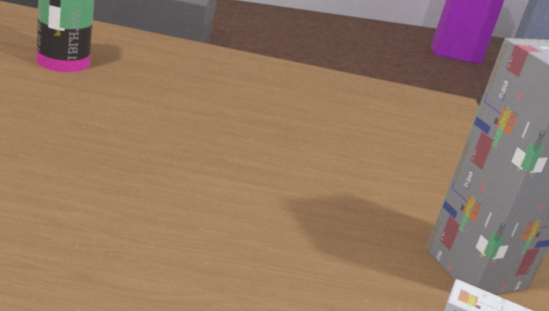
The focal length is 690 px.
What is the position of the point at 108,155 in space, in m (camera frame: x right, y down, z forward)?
(-0.163, 0.000, 0.679)

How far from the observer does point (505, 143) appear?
1.797ft

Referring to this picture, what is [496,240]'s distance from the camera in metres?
0.562

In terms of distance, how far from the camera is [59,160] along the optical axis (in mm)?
654

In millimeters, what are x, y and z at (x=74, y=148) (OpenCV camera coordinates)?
(-196, -7, 677)

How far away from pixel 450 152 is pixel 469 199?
257 mm

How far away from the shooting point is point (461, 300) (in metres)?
0.463

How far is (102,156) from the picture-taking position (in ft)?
2.211

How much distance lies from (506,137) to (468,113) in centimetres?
42.6

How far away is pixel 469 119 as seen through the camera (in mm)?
942

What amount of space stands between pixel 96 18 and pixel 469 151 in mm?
2106

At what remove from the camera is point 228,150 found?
735 millimetres

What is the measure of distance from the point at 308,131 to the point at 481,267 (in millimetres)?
296

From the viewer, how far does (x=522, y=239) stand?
0.576 m

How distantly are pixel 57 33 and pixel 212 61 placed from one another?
0.220 m

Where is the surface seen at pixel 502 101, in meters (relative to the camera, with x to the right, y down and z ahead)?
(0.183, -0.043, 0.549)

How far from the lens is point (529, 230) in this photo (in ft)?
1.878
